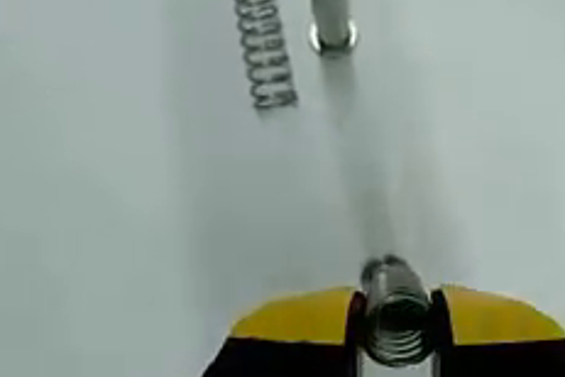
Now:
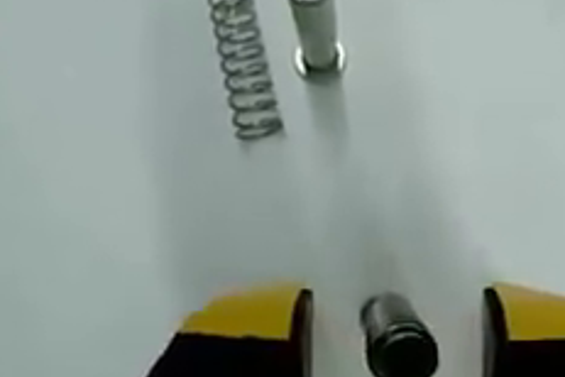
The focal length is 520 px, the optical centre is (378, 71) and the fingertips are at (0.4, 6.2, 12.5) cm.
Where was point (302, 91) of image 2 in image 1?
[316, 66]
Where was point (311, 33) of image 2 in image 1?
[327, 15]
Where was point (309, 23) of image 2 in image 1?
[325, 7]
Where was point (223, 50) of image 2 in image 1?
[244, 26]
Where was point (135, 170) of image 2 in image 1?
[157, 137]
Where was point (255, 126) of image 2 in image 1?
[271, 97]
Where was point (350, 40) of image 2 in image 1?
[362, 20]
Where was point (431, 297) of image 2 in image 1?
[430, 268]
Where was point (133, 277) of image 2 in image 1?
[152, 243]
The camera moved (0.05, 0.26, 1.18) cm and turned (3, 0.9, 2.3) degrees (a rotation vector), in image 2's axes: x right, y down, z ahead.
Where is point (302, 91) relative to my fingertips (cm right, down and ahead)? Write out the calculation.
In image 1: (316, 66)
Lens distortion: small
Without the rotation = (316, 66) rotated by (-3, -0.9, -2.3) degrees = (308, 96)
Disparity in x = 308 - 302 = 6 px, too small to triangulate
Depth by eye ≈ 16.9 cm
Right of the camera = (x - centre x) * depth / focal length = (302 - 378) * 16.9 / 520 = -2.5 cm
Down from the camera = (y - centre y) * depth / focal length = (91 - 71) * 16.9 / 520 = 0.7 cm
Offset = (right, down, depth) - fingertips = (-2.5, 0.7, 16.9) - (0.4, 6.2, 12.5) = (-2.9, -5.5, 4.4) cm
Between the fingers? no
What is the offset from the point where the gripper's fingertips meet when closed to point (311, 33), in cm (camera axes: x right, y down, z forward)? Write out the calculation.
In image 1: (327, 15)
Lens distortion: small
Without the rotation = (327, 15) rotated by (-3, -0.9, -2.3) degrees = (317, 45)
Disparity in y = 45 - 33 = 12 px
Pixels from centre = 45 - 71 = -26 px
Depth = (focal length * move down - pixels from centre * move ahead) / disparity = (520 * 0.26 - (-26) * 1.18) / 12 = (135.2 - (-30.68)) / 12 = 165.88 / 12 = 13.8 cm
Right of the camera = (x - centre x) * depth / focal length = (311 - 378) * 13.8 / 520 = -1.8 cm
Down from the camera = (y - centre y) * depth / focal length = (33 - 71) * 13.8 / 520 = -1.0 cm
Offset = (right, down, depth) - fingertips = (-1.8, -1.0, 13.8) - (0.4, 6.2, 12.5) = (-2.2, -7.2, 1.3) cm
Between the fingers? no
